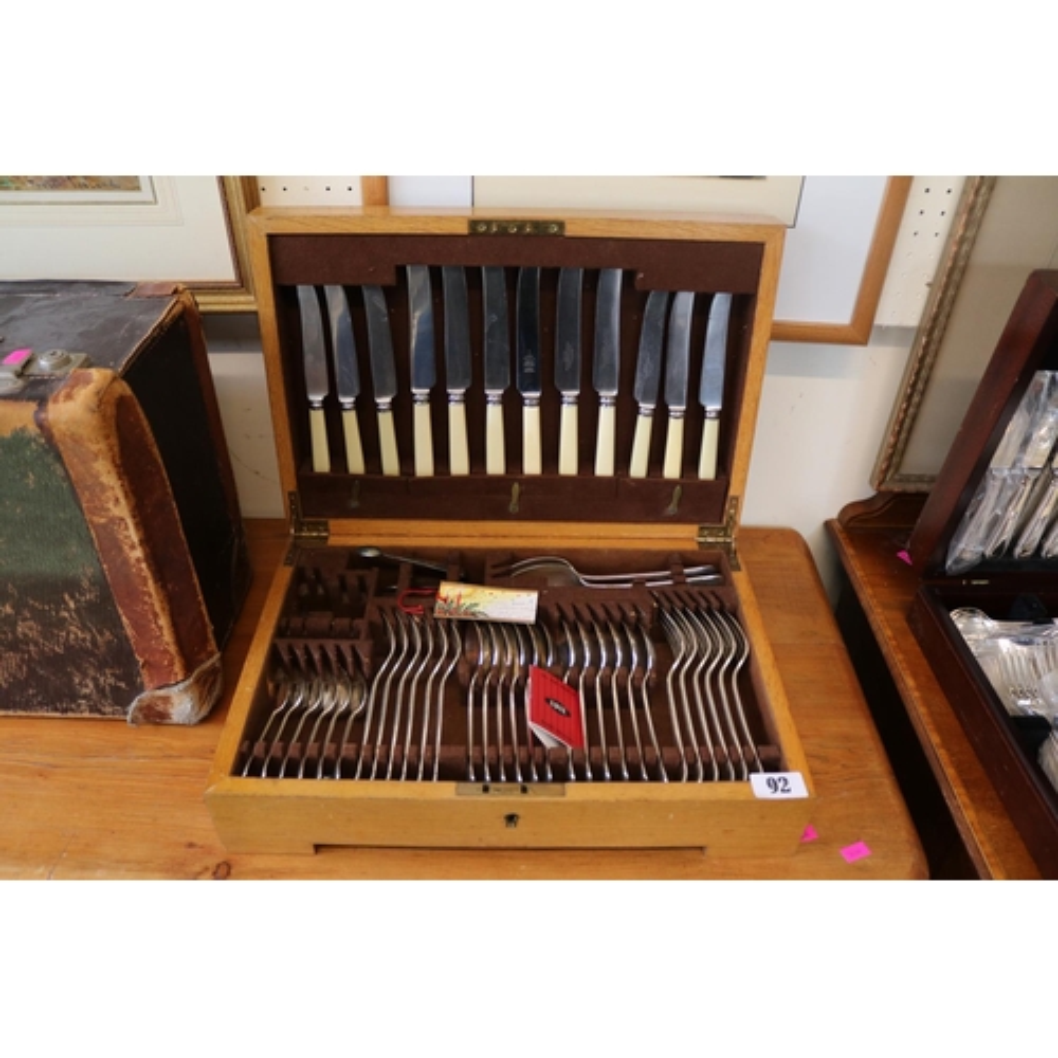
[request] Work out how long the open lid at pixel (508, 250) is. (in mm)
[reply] 429 mm
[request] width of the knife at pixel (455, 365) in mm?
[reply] 20 mm
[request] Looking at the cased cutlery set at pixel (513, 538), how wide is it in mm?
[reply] 379 mm
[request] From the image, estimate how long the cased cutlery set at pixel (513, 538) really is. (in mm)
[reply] 545 mm
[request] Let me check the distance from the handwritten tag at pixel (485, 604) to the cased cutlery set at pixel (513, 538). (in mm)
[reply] 100 mm
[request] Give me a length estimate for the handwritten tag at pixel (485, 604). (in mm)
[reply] 85 mm
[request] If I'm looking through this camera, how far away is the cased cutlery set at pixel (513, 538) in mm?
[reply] 1193 mm
